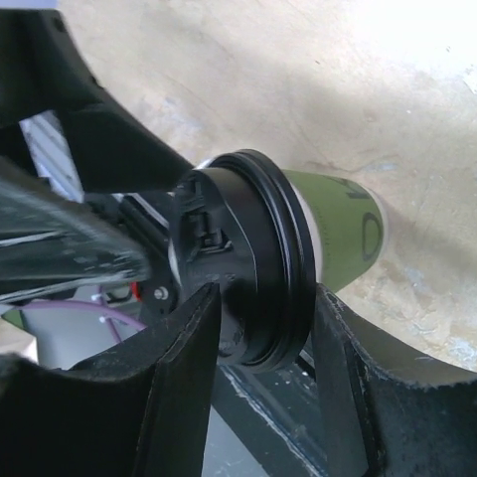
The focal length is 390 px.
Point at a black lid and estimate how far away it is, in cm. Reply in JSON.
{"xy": [240, 236], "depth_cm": 13.6}
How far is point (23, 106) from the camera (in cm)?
19.7
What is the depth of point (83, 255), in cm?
14.8
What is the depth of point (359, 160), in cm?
24.7
